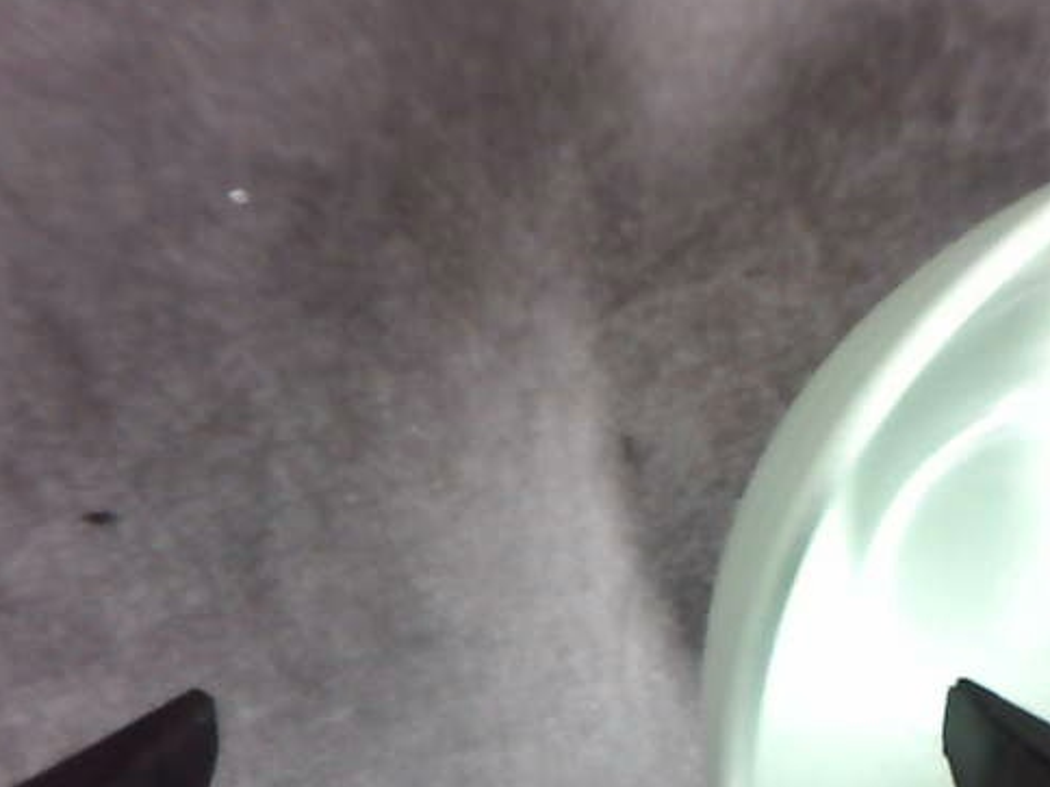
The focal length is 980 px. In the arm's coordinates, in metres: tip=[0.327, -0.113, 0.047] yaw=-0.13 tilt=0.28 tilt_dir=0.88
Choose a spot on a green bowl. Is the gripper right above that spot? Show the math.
Green bowl: at (1005, 495)
Spot straight below the gripper: (565, 651)
Offset right in the picture ≈ 0.067 m
Offset up in the picture ≈ 0.023 m
Picture right, in the arm's axes = (cos(yaw), sin(yaw)) = (cos(-0.13), sin(-0.13)) = (0.992, -0.130)
Picture up, in the arm's axes = (-sin(yaw), cos(yaw)) = (0.130, 0.992)
Move = offset right × picture right + offset up × picture up = 0.067 × (0.992, -0.130) + 0.023 × (0.130, 0.992) = (0.069, 0.014) m
Target = tip + move = (0.327, -0.113) + (0.069, 0.014) = (0.396, -0.099) m
Length of the move = √(0.069² + 0.014²) = 0.070 m
Lined up (within 0.02 m)? 0.070 ≥ 0.02, so no
